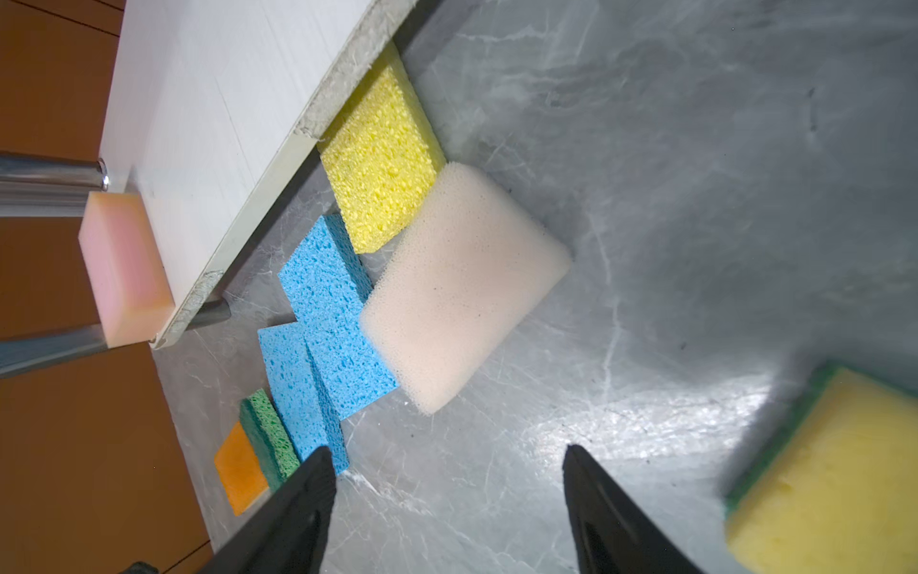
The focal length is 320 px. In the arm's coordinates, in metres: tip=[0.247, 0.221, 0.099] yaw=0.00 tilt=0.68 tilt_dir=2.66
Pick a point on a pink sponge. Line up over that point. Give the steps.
Pink sponge: pixel (132, 293)
Going straight down, the gripper lands at: (543, 358)
Gap right in the image ~ -0.283 m
Gap up in the image ~ 0.013 m
Image right, in the arm's axes = (cos(yaw), sin(yaw)) = (cos(0.00), sin(0.00)) = (1.000, 0.000)
Image up, in the arm's axes = (-sin(yaw), cos(yaw)) = (0.000, 1.000)
Move = gap right * image right + gap up * image up = -0.283 * (1.000, 0.000) + 0.013 * (0.000, 1.000) = (-0.283, 0.013) m
Target = tip + move = (0.247, 0.221) + (-0.283, 0.013) = (-0.036, 0.234) m
Length of the move = sqrt((-0.283)**2 + 0.013**2) = 0.283 m
Already lined up (within 0.02 m)? 0.283 >= 0.02, so no
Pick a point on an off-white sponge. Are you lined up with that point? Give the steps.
Off-white sponge: pixel (476, 264)
Going straight down, the gripper lands at: (543, 358)
Gap right in the image ~ -0.024 m
Gap up in the image ~ 0.046 m
Image right, in the arm's axes = (cos(yaw), sin(yaw)) = (cos(0.00), sin(0.00)) = (1.000, 0.000)
Image up, in the arm's axes = (-sin(yaw), cos(yaw)) = (0.000, 1.000)
Move = gap right * image right + gap up * image up = -0.024 * (1.000, 0.000) + 0.046 * (0.000, 1.000) = (-0.024, 0.046) m
Target = tip + move = (0.247, 0.221) + (-0.024, 0.046) = (0.223, 0.267) m
Length of the move = sqrt((-0.024)**2 + 0.046**2) = 0.052 m
Lined up (within 0.02 m)? 0.052 >= 0.02, so no
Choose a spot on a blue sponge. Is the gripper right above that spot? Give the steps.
Blue sponge: pixel (323, 278)
Going straight down, the gripper lands at: (543, 358)
Gap right in the image ~ -0.153 m
Gap up in the image ~ 0.026 m
Image right, in the arm's axes = (cos(yaw), sin(yaw)) = (cos(0.00), sin(0.00)) = (1.000, 0.000)
Image up, in the arm's axes = (-sin(yaw), cos(yaw)) = (0.000, 1.000)
Move = gap right * image right + gap up * image up = -0.153 * (1.000, 0.000) + 0.026 * (0.000, 1.000) = (-0.153, 0.026) m
Target = tip + move = (0.247, 0.221) + (-0.153, 0.026) = (0.094, 0.247) m
Length of the move = sqrt((-0.153)**2 + 0.026**2) = 0.155 m
Lined up (within 0.02 m)? 0.155 >= 0.02, so no
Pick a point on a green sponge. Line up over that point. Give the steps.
Green sponge: pixel (259, 419)
Going straight down, the gripper lands at: (543, 358)
Gap right in the image ~ -0.235 m
Gap up in the image ~ -0.098 m
Image right, in the arm's axes = (cos(yaw), sin(yaw)) = (cos(0.00), sin(0.00)) = (1.000, 0.000)
Image up, in the arm's axes = (-sin(yaw), cos(yaw)) = (0.000, 1.000)
Move = gap right * image right + gap up * image up = -0.235 * (1.000, 0.000) + (-0.098) * (0.000, 1.000) = (-0.235, -0.098) m
Target = tip + move = (0.247, 0.221) + (-0.235, -0.098) = (0.012, 0.123) m
Length of the move = sqrt((-0.235)**2 + (-0.098)**2) = 0.255 m
Already lined up (within 0.02 m)? 0.255 >= 0.02, so no
